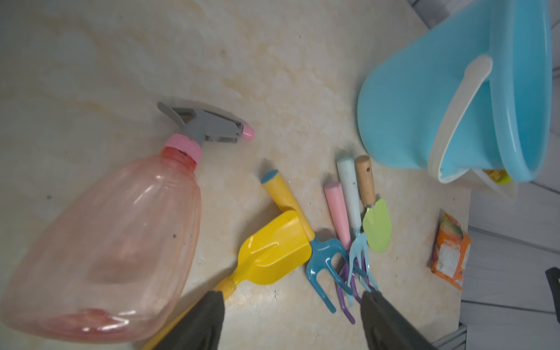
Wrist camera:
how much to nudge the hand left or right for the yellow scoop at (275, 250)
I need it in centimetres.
1.4 cm to the left.
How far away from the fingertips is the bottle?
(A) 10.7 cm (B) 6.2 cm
(A)
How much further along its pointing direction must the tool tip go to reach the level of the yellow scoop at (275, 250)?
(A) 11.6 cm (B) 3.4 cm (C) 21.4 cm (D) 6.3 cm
(A)
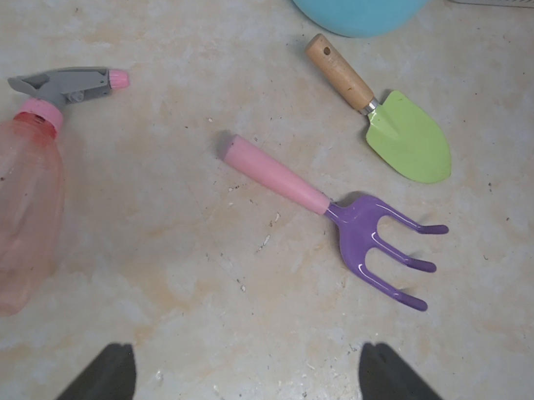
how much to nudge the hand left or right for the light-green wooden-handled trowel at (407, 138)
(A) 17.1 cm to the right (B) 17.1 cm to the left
(A)
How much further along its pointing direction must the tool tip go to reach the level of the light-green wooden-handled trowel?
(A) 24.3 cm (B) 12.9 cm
(A)
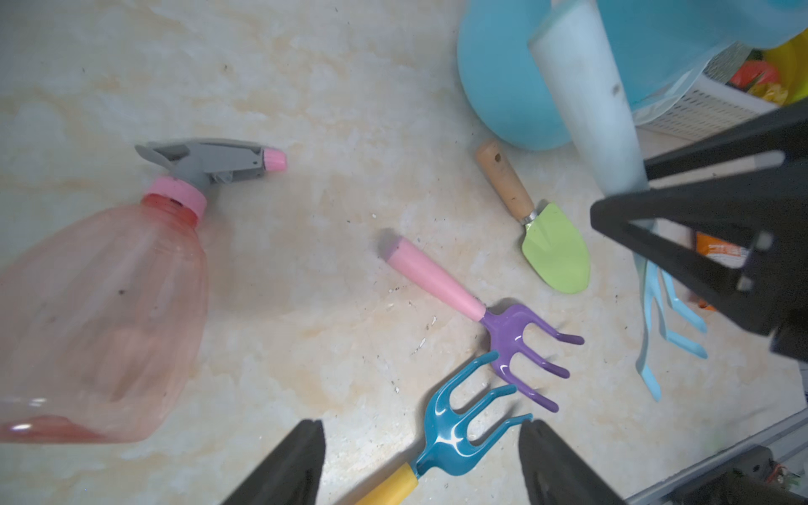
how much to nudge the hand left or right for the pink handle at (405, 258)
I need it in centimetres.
0.6 cm to the left.
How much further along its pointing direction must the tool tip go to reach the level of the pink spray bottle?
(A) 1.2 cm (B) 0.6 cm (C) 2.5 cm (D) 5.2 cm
(D)
